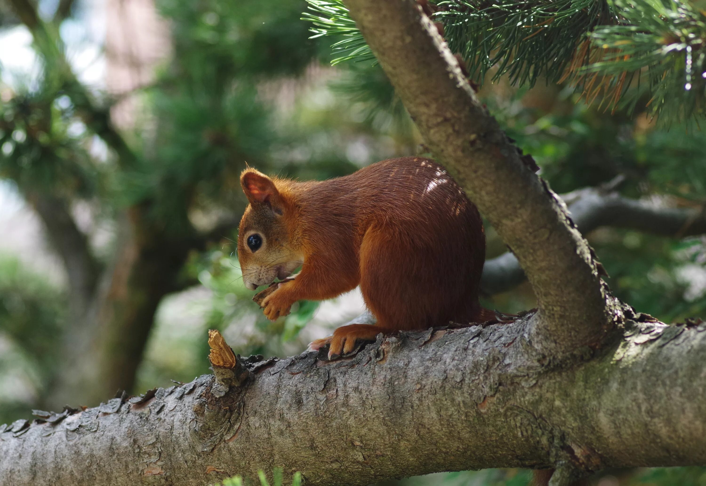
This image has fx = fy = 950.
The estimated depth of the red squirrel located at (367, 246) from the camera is 59 centimeters.
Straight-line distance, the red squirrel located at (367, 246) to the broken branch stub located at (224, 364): 11 centimeters.
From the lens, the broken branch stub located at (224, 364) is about 57 centimeters away.
